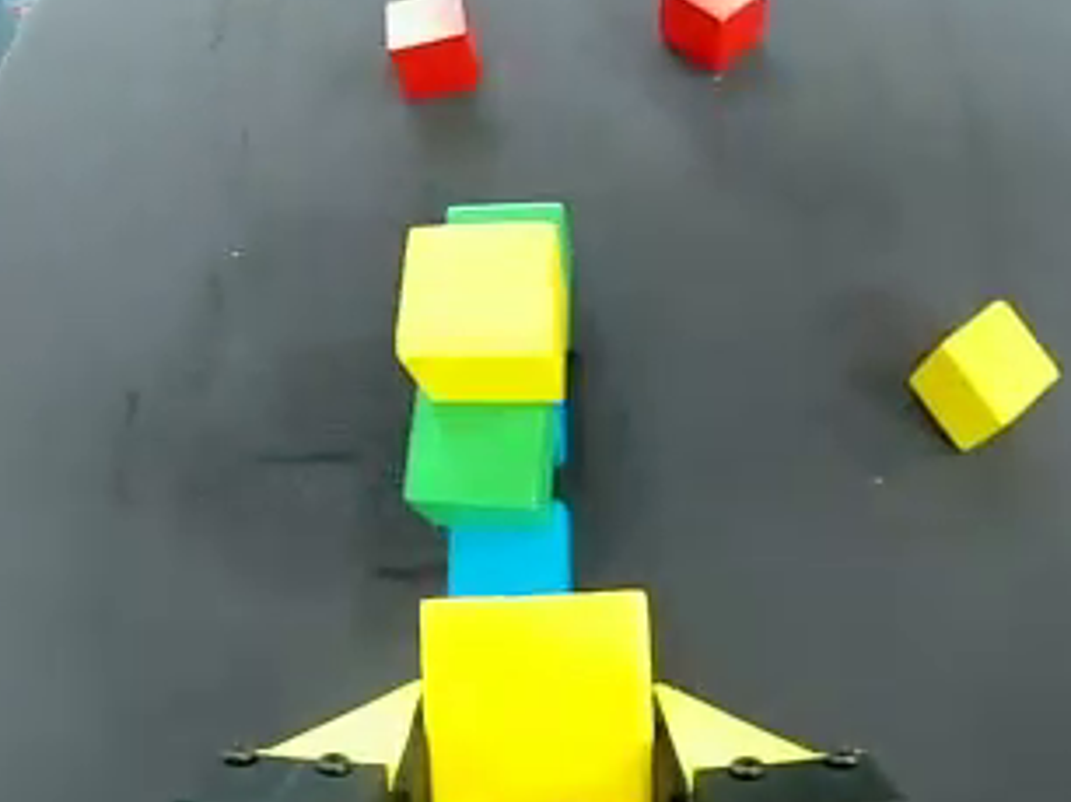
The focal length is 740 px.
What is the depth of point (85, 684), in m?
0.215
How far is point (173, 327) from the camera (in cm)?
25.5
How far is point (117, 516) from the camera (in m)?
0.234
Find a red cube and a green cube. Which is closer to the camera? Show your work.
Red cube: at (708, 5), depth ≈ 23.9 cm
Green cube: at (477, 467), depth ≈ 16.5 cm
Compare the depths: 16.5 < 23.9
Closer to the camera: green cube
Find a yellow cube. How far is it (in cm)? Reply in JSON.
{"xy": [540, 681], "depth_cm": 10.5}
